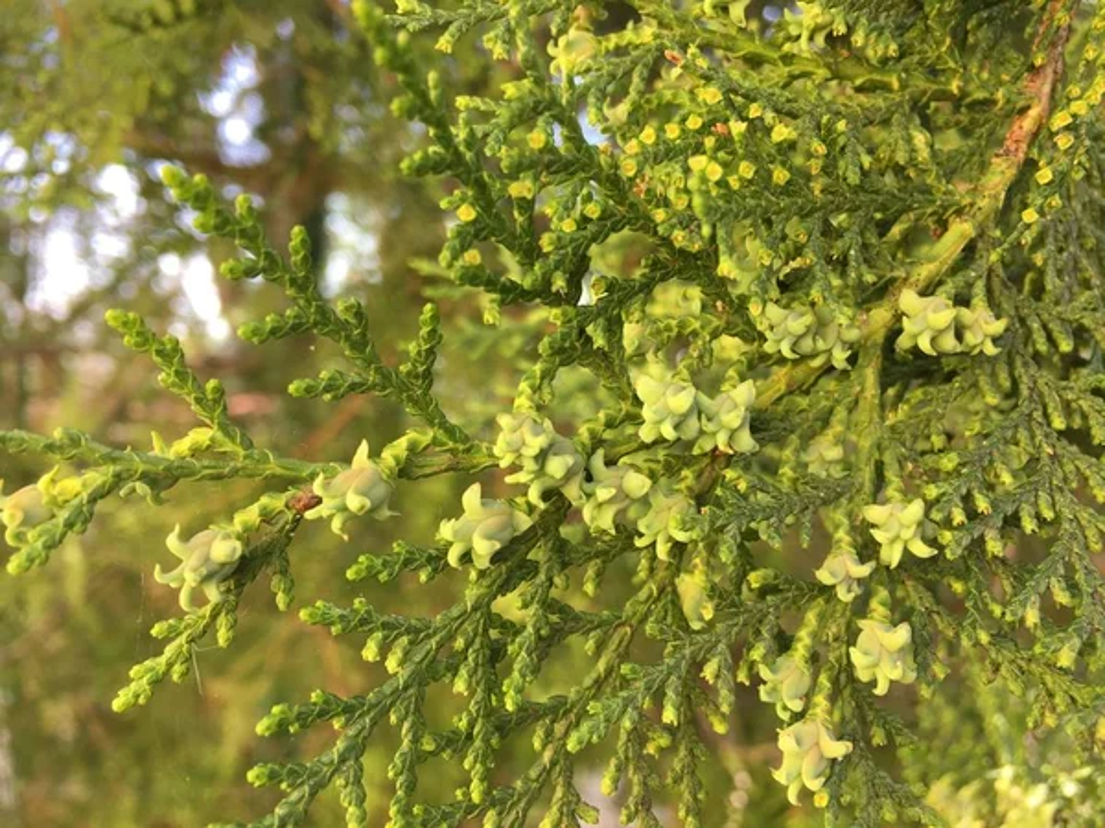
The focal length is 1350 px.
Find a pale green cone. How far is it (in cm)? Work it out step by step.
Pixel: (352, 494)
Endpoints: (308, 519), (383, 471)
Span in the image = √((383 - 308)² + (519 - 471)²) = 89 px
Physical span ≈ 1.3 cm
Depth = focal length × physical span / span in the image = 1350 × 1.3 / 89 = 19.7 cm
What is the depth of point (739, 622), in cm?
21.5
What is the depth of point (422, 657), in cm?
21.1
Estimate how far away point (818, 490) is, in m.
0.22
